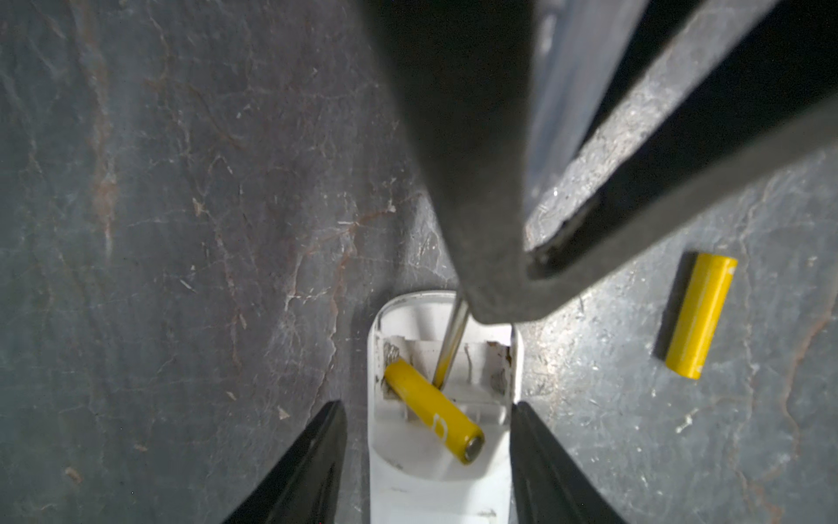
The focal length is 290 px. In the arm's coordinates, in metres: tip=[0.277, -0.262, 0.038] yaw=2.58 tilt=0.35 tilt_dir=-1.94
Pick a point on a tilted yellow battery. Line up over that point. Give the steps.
Tilted yellow battery: pixel (433, 410)
Going straight down, the gripper lands at: (422, 422)
Gap right in the image ≈ 0.004 m
Gap up in the image ≈ 0.005 m
Image right, in the arm's axes = (cos(yaw), sin(yaw)) = (cos(2.58), sin(2.58)) = (-0.846, 0.533)
Image up, in the arm's axes = (-sin(yaw), cos(yaw)) = (-0.533, -0.846)
Move = gap right * image right + gap up * image up = 0.004 * (-0.846, 0.533) + 0.005 * (-0.533, -0.846) = (-0.006, -0.002) m
Target = tip + move = (0.277, -0.262) + (-0.006, -0.002) = (0.271, -0.264) m
Distance to move = sqrt((-0.006)^2 + (-0.002)^2) = 0.006 m
Lined up to begin with (within 0.02 m)? 0.006 < 0.02, so yes
